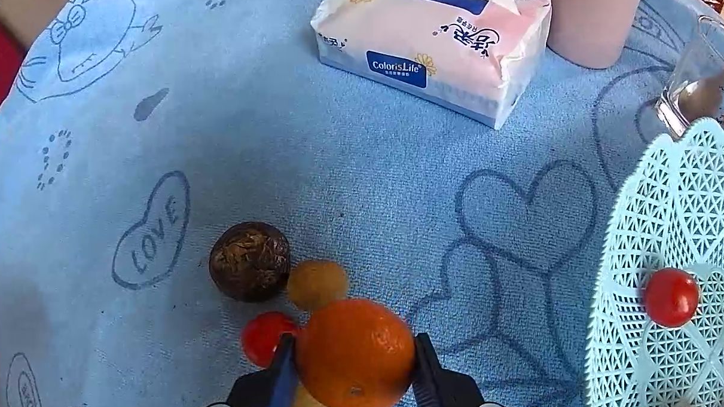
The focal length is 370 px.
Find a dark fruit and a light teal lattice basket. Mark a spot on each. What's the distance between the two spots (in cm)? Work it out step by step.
Dark fruit: at (251, 256), depth ≈ 16.6 cm
Light teal lattice basket: at (636, 366), depth ≈ 12.8 cm
Difference in the image plane ≈ 18.7 cm
Depth difference = 16.6 − 12.8 = 3.8 cm
Straight-line distance = √(difference in the image plane² + depth difference²) = √(18.7² + 3.8²) = 19.1 cm
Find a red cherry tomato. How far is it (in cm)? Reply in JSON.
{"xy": [260, 334], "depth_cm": 15.3}
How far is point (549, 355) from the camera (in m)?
0.141
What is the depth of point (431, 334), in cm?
15.6
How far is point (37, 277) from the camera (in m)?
0.223
